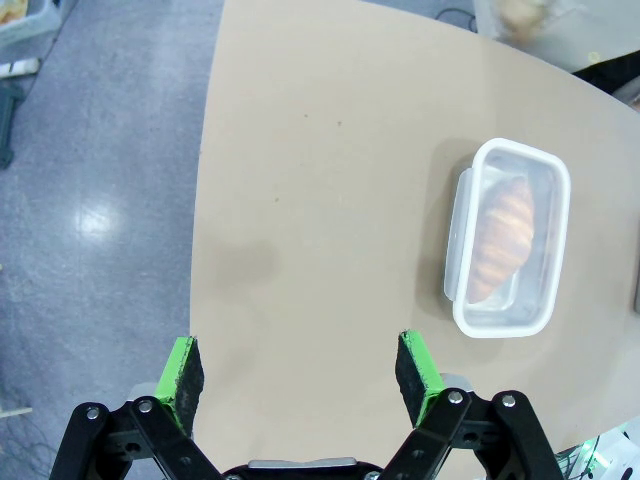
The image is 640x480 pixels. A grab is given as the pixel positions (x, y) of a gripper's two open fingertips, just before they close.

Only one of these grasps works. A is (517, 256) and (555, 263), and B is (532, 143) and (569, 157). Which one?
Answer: A

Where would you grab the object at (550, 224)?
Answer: [[480, 348], [487, 299]]

